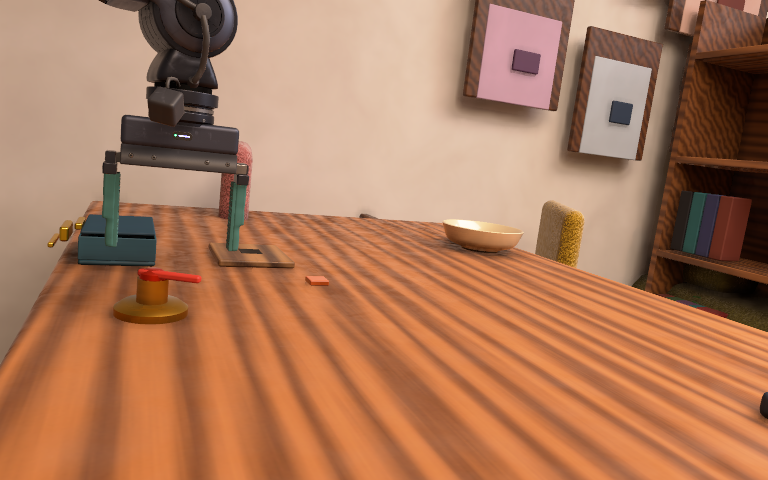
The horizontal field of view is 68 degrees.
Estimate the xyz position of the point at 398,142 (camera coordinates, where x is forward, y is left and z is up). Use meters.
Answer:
(2.253, -0.057, 0.383)

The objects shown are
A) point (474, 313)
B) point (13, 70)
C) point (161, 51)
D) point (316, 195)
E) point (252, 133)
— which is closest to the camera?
point (161, 51)

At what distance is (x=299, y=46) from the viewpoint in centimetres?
203.6

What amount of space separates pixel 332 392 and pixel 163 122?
279 mm

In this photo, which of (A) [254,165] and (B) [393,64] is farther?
(B) [393,64]

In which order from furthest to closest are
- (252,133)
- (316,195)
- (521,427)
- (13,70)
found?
(316,195)
(252,133)
(13,70)
(521,427)

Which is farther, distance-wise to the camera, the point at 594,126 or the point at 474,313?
the point at 594,126

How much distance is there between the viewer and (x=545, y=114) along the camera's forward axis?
2497mm

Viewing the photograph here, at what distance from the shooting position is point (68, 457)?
349 mm

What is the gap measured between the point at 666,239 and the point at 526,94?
99.6 cm

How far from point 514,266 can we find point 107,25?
58.20 inches

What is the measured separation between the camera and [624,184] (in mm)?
2749

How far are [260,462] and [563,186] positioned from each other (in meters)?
2.444

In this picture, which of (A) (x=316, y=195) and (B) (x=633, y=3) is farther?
(B) (x=633, y=3)

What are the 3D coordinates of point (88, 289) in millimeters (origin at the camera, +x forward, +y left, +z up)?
(688, 354, -59)

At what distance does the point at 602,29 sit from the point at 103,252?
7.399ft

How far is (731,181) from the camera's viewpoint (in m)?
2.751

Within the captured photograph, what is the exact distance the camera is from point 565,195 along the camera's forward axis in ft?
8.606

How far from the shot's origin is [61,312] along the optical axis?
59.9 centimetres

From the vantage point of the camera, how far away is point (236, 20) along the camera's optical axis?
0.572 metres

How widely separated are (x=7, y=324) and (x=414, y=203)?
1.480 meters

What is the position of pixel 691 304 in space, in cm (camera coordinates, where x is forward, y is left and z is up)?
(254.2, -136.2, -28.6)

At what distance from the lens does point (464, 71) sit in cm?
230.6
